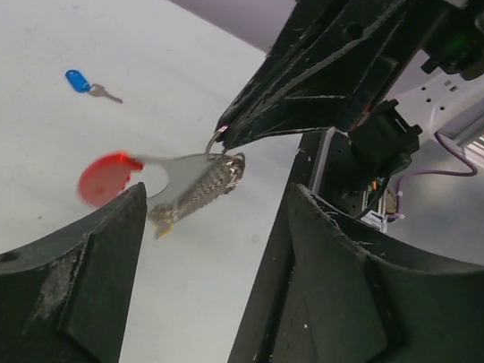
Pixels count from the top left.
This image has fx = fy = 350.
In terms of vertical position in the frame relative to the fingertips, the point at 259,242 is further down.
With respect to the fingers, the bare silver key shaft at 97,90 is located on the left.
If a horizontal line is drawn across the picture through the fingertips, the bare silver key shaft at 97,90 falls above it.
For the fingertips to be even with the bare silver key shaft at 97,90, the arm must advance 320 millimetres.
